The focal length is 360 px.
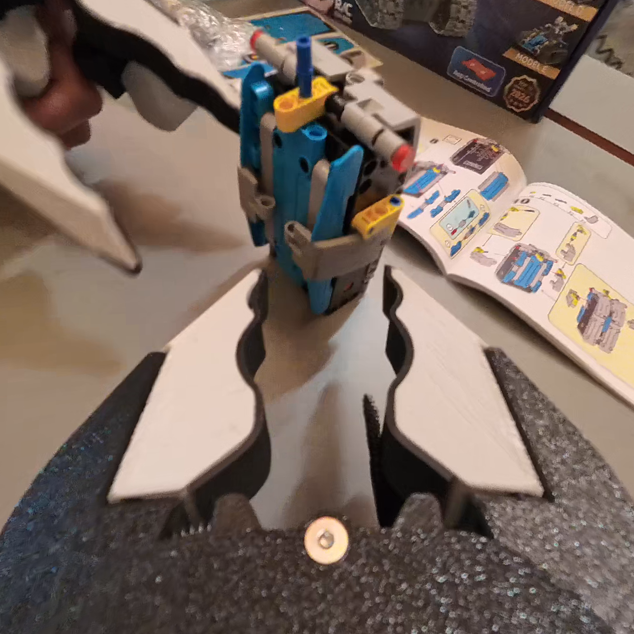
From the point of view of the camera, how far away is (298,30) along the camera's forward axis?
368 millimetres

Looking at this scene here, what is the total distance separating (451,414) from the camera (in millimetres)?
75

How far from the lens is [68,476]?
2.62 inches

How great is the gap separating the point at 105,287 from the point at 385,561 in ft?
0.666

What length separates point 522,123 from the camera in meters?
0.327

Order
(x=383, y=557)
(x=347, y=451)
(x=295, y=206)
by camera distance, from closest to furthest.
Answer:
(x=383, y=557) < (x=295, y=206) < (x=347, y=451)

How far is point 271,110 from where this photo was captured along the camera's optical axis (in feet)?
0.442

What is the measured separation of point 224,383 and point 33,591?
4.3 centimetres

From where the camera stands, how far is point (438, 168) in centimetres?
25.8

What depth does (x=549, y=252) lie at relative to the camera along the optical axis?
232 mm

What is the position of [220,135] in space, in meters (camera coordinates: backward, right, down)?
(-0.275, -0.073, -0.138)

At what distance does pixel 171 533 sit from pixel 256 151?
13.4 cm

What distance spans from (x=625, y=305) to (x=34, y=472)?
12.98 inches

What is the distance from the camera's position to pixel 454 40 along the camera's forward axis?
32.5cm

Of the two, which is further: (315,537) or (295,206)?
(295,206)

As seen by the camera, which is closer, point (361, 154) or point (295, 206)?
point (361, 154)

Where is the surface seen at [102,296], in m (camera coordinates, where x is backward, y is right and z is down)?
(-0.200, -0.114, -0.012)

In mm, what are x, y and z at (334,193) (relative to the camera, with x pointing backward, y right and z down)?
(-123, 6, -43)

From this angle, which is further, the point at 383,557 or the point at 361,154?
the point at 361,154

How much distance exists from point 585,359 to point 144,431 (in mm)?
227

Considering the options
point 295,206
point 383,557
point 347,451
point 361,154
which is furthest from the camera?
point 347,451

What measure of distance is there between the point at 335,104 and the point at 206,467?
113mm

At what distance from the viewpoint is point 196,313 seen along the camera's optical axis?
7.89 inches
